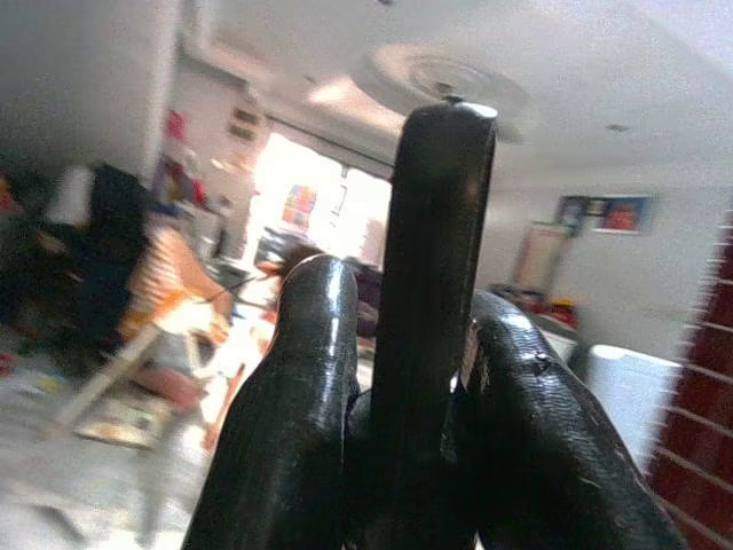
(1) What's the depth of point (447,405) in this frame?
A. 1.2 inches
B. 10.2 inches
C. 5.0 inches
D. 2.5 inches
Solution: D.
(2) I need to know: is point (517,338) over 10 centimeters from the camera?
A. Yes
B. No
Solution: B.
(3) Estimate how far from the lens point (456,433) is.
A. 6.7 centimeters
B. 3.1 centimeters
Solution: A.
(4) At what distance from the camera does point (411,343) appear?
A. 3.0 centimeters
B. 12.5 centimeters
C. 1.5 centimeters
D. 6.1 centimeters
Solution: D.
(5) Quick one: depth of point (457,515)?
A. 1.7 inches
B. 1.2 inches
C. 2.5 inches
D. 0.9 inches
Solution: C.
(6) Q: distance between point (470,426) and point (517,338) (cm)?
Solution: 1.5 centimeters
